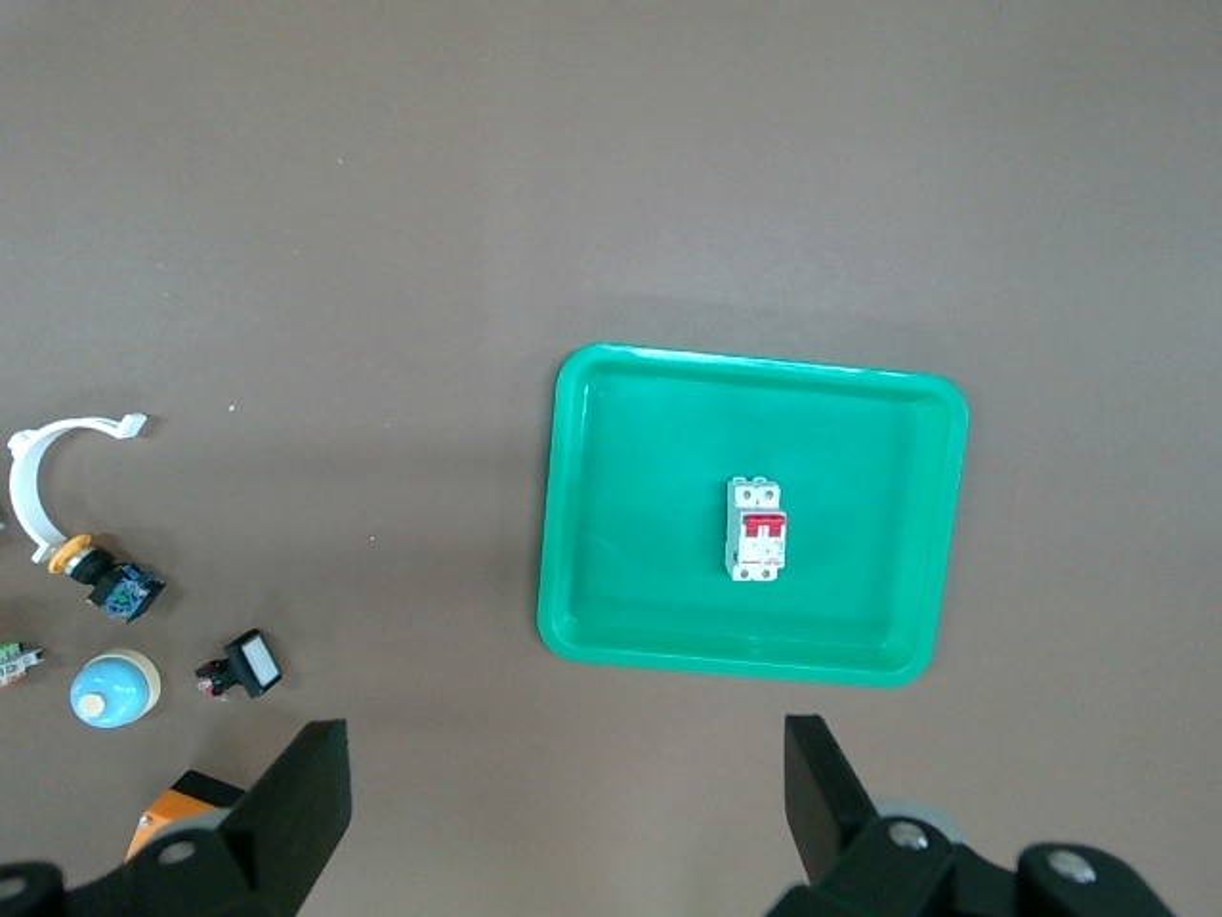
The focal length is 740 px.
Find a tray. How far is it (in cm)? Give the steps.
Location: (631, 612)
Opposite edges: (544, 497), (949, 536)
Size in the image = sqrt((949 - 544)**2 + (536 - 497)**2) = 407 px
Real size ~ 33.5 cm
Distance from the camera = focal length * real size / size in the image = 740 * 33.5 / 407 = 60.9 cm
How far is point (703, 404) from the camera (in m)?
0.61
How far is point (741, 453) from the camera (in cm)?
62.0
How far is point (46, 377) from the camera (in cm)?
61.0
